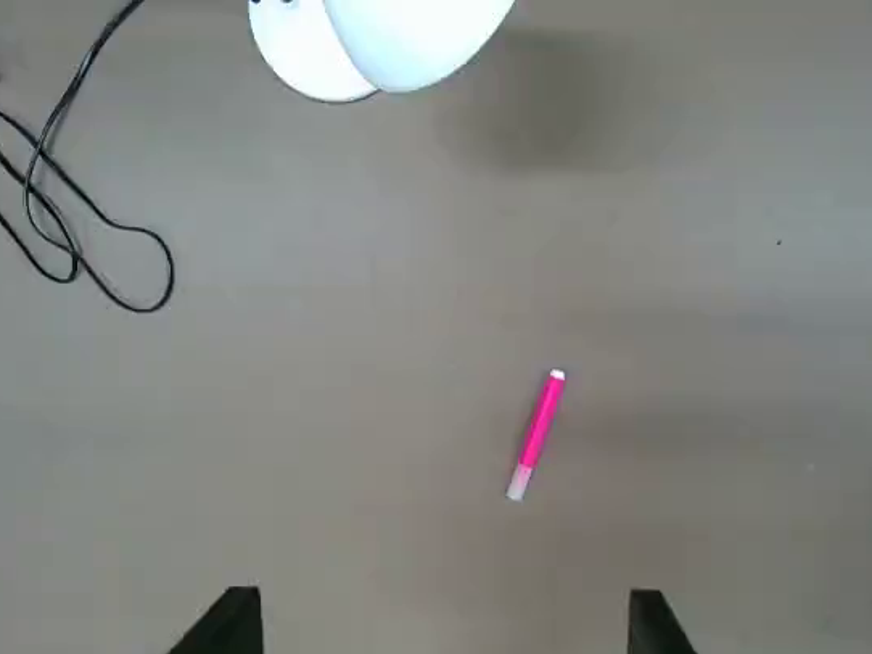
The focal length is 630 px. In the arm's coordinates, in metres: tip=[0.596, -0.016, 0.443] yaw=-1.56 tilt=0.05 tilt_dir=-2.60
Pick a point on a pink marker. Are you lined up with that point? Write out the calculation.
Pink marker: pixel (536, 437)
Where the gripper would land: (469, 369)
Gap right in the picture ≈ 0.063 m
Gap up in the picture ≈ -0.065 m
Picture right, in the arm's axes = (cos(yaw), sin(yaw)) = (cos(-1.56), sin(-1.56)) = (0.011, -1.000)
Picture up, in the arm's axes = (-sin(yaw), cos(yaw)) = (1.000, 0.011)
Move = gap right × picture right + gap up × picture up = 0.063 × (0.011, -1.000) + (-0.065) × (1.000, 0.011) = (-0.064, -0.064) m
Goal = tip + move = (0.596, -0.016) + (-0.064, -0.064) = (0.532, -0.080) m
Length of the move = √((-0.064)² + (-0.064)²) = 0.091 m
Lined up (within 0.02 m)? 0.091 ≥ 0.02, so no
